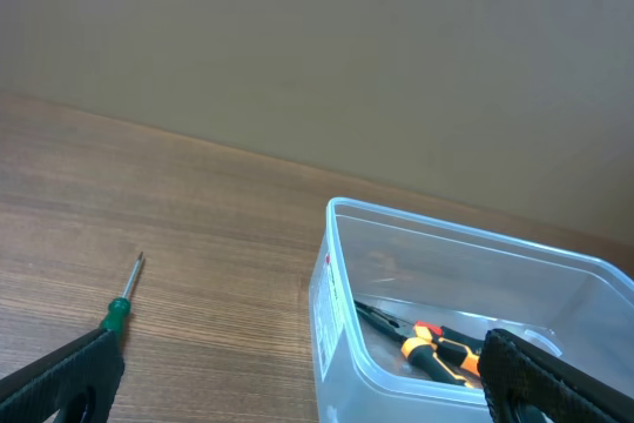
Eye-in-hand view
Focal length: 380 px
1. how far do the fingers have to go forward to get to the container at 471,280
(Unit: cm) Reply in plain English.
The container at 471,280 lies ahead of the gripper tips, along the gripper axis, by 24.7 cm.
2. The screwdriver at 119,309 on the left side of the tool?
yes
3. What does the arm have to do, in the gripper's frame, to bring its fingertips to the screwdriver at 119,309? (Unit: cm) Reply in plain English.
The hand-frame displacement from the fingertips to the screwdriver at 119,309 is 13.3 cm left, 11.2 cm down and 14.5 cm forward.
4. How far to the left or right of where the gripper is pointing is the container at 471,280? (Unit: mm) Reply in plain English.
Seen from the wrist camera, the container at 471,280 is offset from the fingertips by 171 mm right.
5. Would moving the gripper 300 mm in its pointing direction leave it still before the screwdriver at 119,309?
no
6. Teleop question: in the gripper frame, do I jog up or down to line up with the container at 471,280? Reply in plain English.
For pointing at the container at 471,280, the required vertical shift in the tool frame is down.
